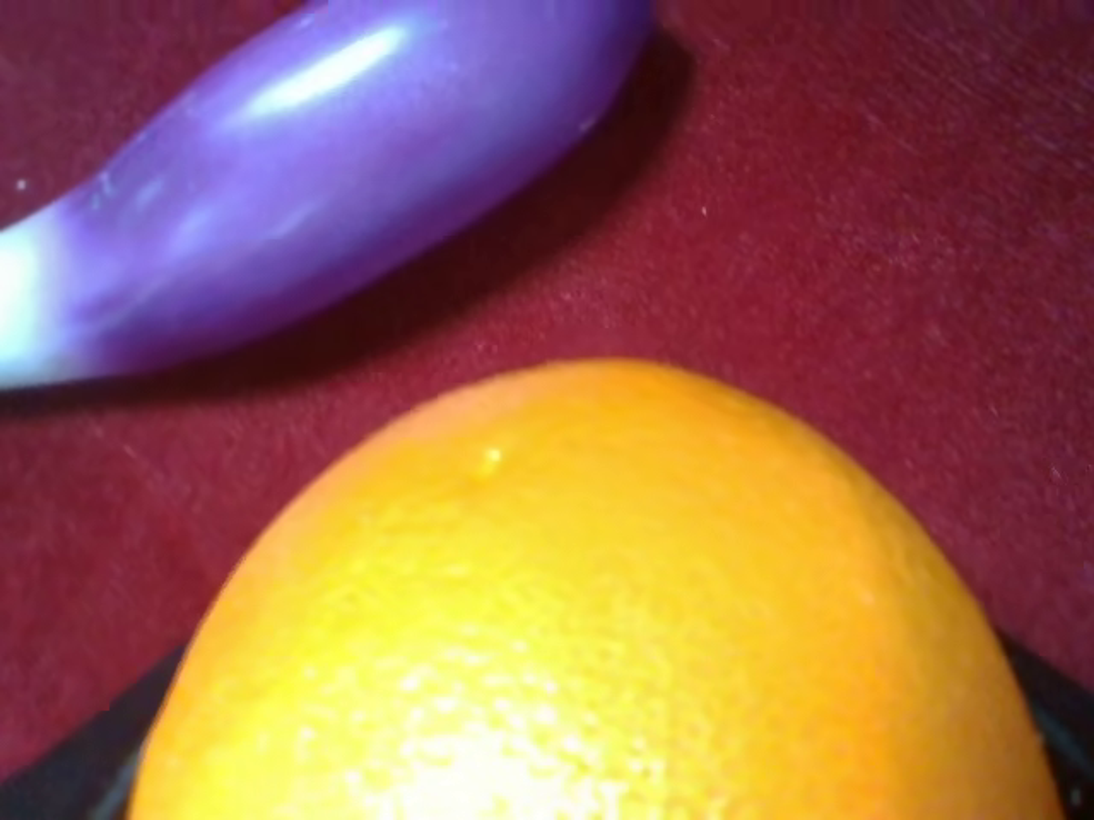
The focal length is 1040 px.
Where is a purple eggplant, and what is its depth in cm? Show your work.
Pixel: (327, 171)
Edge pixels: (237, 48), (375, 278)
Size in pixels = √((375 − 237)² + (278 − 48)²) = 268 px
Real size ≈ 4.8 cm
Distance = focal length × real size ÷ size in pixels = 1040 × 4.8 ÷ 268 = 18.6 cm
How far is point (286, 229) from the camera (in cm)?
18.8
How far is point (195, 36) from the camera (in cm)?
23.6
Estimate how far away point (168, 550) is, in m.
0.238
